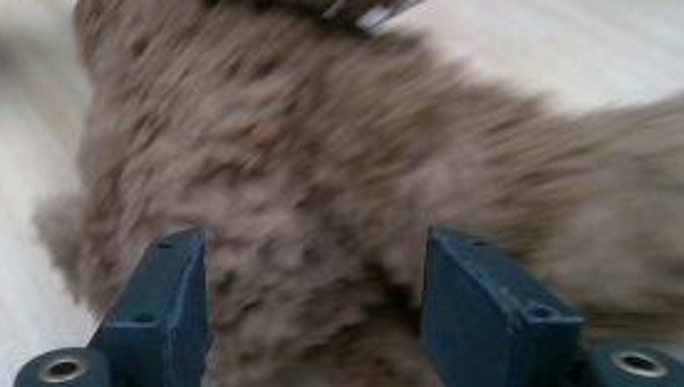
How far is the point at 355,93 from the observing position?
6.38 inches

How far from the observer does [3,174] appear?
0.887 ft

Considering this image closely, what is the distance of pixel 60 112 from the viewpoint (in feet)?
1.023

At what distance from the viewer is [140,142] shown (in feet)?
0.544

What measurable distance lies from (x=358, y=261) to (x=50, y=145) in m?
0.216

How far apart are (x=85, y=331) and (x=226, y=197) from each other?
110mm

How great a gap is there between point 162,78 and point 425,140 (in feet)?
0.284

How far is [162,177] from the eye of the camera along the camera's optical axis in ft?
0.518

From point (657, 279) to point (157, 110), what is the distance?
0.141 m

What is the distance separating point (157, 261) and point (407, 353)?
12.3 centimetres

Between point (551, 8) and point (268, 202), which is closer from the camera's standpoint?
point (268, 202)

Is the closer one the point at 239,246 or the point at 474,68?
the point at 239,246

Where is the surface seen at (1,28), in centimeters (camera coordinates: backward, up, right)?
(-37.1, 12.1, -24.9)

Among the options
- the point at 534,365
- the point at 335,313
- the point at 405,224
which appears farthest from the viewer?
the point at 335,313

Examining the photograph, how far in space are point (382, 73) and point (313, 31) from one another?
0.028 m

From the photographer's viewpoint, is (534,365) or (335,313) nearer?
(534,365)

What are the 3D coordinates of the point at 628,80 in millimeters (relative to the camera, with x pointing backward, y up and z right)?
(-395, 75, 190)

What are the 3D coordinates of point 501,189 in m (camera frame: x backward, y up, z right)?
(-0.130, 0.001, 0.036)

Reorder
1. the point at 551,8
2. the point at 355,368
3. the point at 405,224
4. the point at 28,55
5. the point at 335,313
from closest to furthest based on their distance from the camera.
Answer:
the point at 405,224
the point at 335,313
the point at 355,368
the point at 28,55
the point at 551,8

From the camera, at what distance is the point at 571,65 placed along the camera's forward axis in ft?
1.321

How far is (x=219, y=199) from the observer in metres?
0.156

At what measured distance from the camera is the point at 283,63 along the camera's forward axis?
0.169 meters

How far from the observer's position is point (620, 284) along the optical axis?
10.8 centimetres
